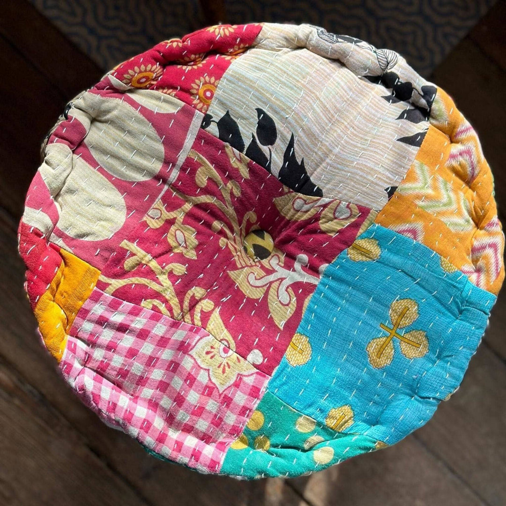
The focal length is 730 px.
The real-world width of the round pouf pillow is close to sixteen inches.
The estimated depth of the round pouf pillow from the camera is twenty-five inches.
